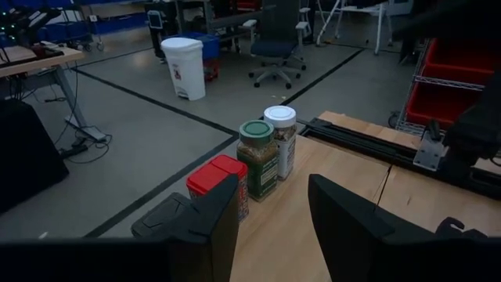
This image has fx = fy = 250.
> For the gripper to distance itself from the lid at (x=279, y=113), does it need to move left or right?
left
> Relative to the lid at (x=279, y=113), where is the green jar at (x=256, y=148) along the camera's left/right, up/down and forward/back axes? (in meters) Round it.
0.03 m left; 0.05 m down; 0.04 m back
